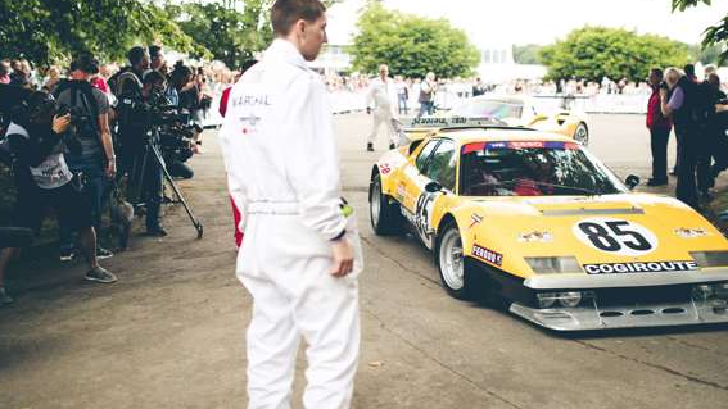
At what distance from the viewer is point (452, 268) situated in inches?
233

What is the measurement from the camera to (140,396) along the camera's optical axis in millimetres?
3987

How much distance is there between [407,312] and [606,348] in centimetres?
143

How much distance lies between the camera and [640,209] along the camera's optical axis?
18.6 ft

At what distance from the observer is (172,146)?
8393 mm

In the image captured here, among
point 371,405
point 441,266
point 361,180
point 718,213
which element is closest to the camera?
point 371,405

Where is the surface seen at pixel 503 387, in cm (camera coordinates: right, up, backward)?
(76, -99, -406)

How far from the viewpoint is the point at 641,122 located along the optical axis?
2925 cm

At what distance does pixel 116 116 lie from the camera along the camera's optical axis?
7980 millimetres

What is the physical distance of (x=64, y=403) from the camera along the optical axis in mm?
3936

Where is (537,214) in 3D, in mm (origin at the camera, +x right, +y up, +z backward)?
(1269, -75, -5495)

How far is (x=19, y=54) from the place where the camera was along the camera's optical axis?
11493 millimetres

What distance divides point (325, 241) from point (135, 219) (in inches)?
271

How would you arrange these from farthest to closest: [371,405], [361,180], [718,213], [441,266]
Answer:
[361,180], [718,213], [441,266], [371,405]

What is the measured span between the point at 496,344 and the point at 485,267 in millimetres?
704

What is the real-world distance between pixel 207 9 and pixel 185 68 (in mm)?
37002

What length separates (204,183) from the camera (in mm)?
11954

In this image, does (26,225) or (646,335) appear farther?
(26,225)

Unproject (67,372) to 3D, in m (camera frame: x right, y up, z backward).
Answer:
(-1.72, -0.97, -4.39)

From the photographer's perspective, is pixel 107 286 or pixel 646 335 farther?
pixel 107 286

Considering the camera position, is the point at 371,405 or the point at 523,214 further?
the point at 523,214

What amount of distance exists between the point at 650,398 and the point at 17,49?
1056 centimetres

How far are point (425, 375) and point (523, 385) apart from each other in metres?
0.54
